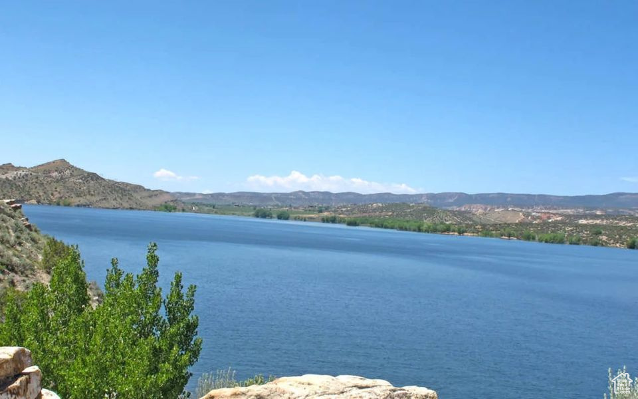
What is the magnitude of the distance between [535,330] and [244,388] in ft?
149

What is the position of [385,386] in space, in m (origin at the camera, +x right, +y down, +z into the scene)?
(1.66, 4.69, 13.66)

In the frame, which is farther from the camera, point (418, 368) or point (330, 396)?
point (418, 368)

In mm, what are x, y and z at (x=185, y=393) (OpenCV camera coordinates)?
(-5419, 7878, 22172)

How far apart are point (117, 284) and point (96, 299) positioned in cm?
2318

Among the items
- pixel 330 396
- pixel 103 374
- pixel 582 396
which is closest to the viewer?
pixel 330 396

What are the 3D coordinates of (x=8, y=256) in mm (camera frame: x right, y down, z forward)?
(-23043, 4214, 40438)

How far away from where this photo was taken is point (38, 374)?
11.8 metres

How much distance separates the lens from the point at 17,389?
1109 centimetres

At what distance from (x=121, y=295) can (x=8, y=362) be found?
7592mm

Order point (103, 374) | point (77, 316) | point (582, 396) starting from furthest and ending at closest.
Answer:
point (582, 396), point (77, 316), point (103, 374)

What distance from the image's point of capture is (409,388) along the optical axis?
14.0m

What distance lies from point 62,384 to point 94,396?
1.90 metres

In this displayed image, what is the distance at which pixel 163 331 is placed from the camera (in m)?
19.2

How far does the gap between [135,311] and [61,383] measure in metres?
3.11

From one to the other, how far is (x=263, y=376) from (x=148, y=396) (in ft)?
55.6

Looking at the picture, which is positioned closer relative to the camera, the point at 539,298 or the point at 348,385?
the point at 348,385

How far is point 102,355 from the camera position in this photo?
15.7 m

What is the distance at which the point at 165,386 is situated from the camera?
17.1 m

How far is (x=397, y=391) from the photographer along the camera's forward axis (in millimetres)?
13594

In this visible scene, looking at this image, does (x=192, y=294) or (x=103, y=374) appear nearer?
(x=103, y=374)

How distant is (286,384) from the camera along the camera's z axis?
13461mm

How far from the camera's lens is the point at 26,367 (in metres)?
11.8
